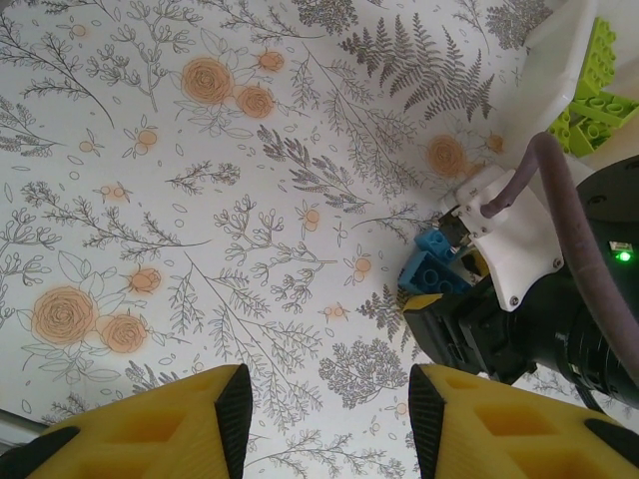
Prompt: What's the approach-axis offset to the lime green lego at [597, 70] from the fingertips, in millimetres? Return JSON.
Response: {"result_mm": 326}

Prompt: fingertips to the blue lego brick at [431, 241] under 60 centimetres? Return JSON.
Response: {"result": true}

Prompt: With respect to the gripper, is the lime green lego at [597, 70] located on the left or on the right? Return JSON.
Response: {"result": "right"}

